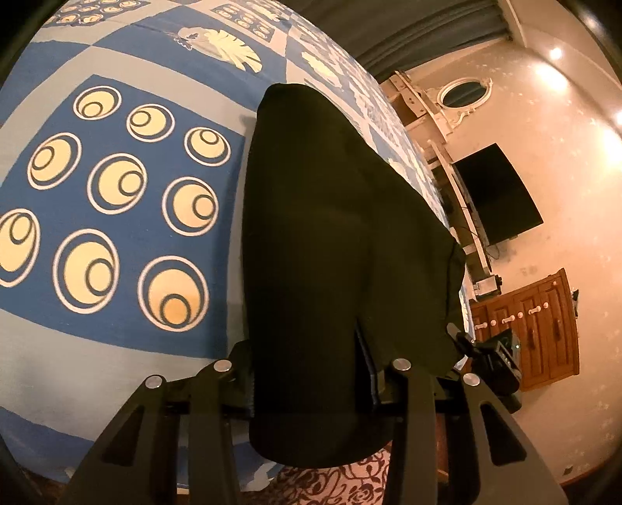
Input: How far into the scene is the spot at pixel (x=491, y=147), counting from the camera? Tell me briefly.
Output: 146.9 cm from the camera.
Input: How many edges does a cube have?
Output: A cube has 12 edges.
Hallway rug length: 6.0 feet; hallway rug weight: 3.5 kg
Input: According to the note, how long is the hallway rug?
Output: The hallway rug is 6.0 feet long.
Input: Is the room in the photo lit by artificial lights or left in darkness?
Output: It is lit by artificial lights, which cast bright spots near the top of the wall.
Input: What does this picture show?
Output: A gripper is positioned at a folded dark garment lying on a bed with a blue and pale patterned cover, in a room with a wall-mounted screen, an oval mirror and a wooden cabinet.
